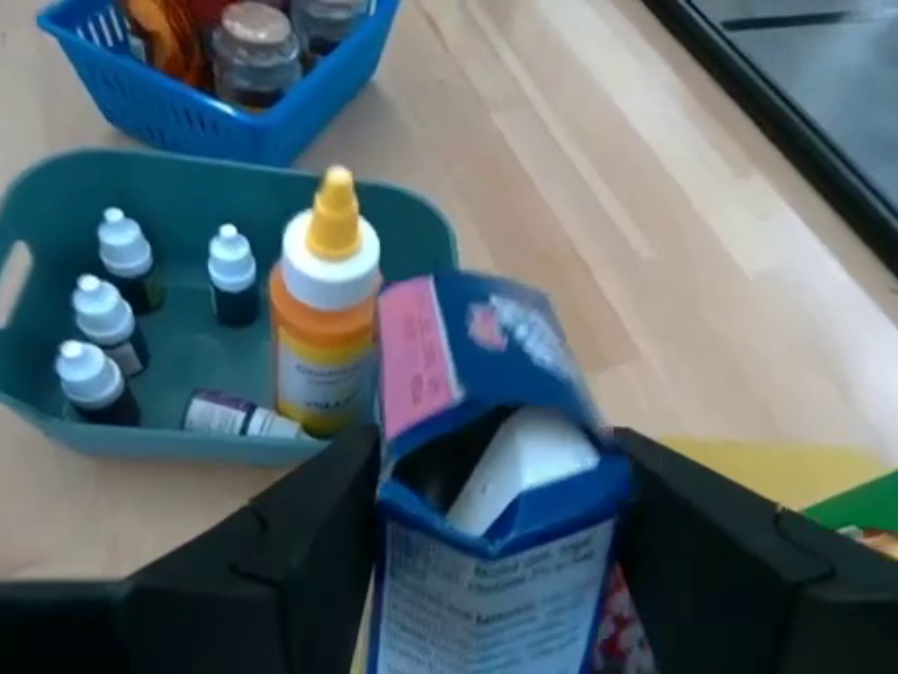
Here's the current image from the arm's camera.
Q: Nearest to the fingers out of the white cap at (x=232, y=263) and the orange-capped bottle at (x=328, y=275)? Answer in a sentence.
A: Out of the white cap at (x=232, y=263) and the orange-capped bottle at (x=328, y=275), the TCP is closer to the orange-capped bottle.
